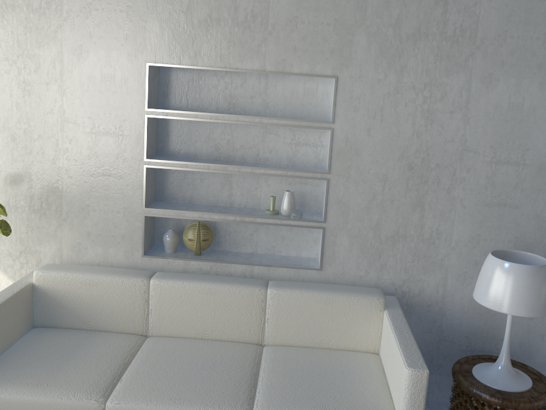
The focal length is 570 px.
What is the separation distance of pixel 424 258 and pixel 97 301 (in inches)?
64.5

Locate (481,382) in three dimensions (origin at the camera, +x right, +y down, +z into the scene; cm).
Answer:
(95, 81, 258)

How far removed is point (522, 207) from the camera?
9.25 feet

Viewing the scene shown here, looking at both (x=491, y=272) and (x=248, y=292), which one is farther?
(x=248, y=292)

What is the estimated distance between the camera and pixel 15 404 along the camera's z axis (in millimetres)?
2239

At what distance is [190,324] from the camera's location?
9.13 feet

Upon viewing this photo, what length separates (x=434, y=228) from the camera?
2867 mm

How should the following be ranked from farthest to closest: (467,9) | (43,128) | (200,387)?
(43,128) → (467,9) → (200,387)

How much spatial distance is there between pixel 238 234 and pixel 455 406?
1390 mm

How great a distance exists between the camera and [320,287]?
2.77 metres

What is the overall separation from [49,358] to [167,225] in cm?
94

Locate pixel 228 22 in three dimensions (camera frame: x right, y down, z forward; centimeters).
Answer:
(-22, -88, 273)

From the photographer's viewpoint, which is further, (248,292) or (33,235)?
(33,235)

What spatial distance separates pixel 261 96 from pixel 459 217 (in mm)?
1194

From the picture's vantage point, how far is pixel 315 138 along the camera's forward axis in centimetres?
303

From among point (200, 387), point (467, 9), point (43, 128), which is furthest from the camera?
point (43, 128)

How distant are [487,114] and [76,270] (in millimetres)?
2142

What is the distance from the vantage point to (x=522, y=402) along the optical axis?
243cm

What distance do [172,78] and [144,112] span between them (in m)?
0.29

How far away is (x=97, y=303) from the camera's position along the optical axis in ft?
9.15

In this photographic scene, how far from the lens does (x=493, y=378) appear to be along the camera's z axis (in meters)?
2.59

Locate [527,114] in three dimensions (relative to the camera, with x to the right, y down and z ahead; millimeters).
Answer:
(1242, -442, 2729)
